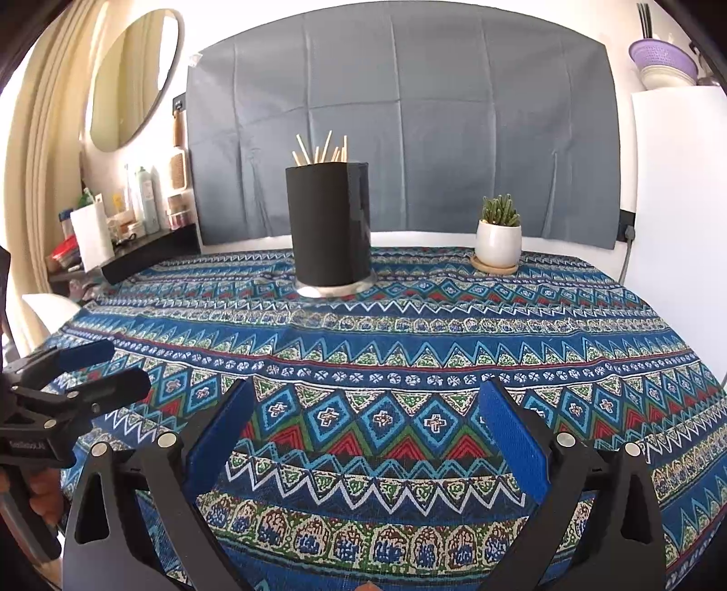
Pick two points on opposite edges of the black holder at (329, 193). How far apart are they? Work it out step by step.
True size ≈ 9.9 cm
Opposite edges: (291, 232), (369, 227)
Size in the image = √((369 - 291)² + (232 - 227)²) = 78 px
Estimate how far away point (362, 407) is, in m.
0.184
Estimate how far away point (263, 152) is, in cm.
58.2
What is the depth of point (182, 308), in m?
0.338
